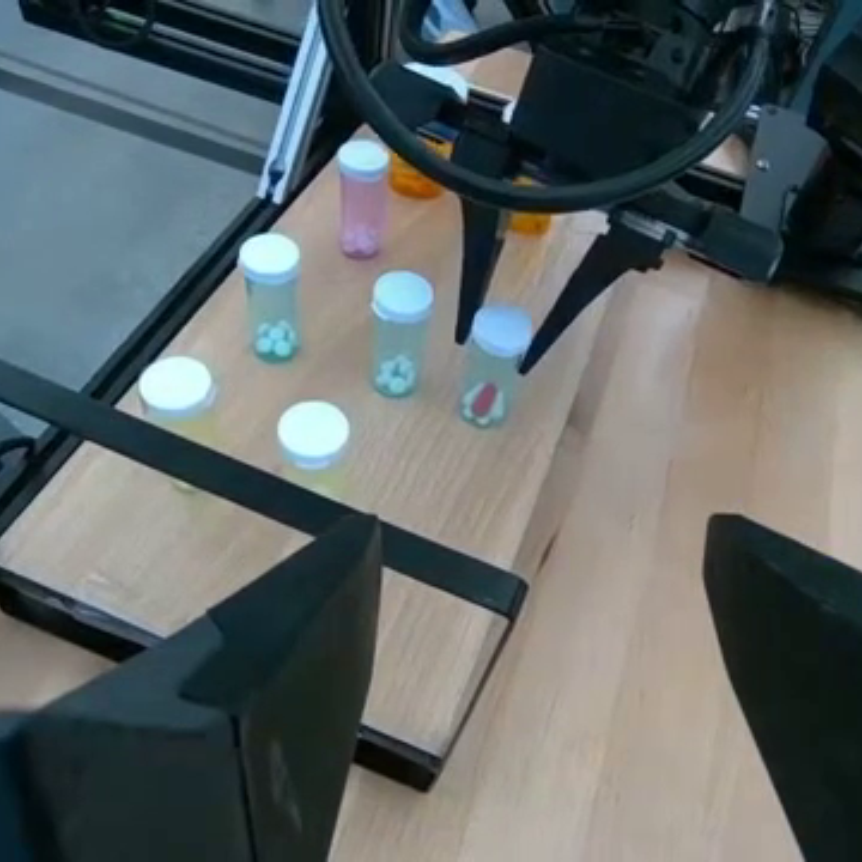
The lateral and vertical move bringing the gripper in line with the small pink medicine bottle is 69 millimetres to the left and 46 millimetres up.
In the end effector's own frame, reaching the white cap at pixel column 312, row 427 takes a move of 71 millimetres to the left, 46 millimetres down and 177 millimetres forward.
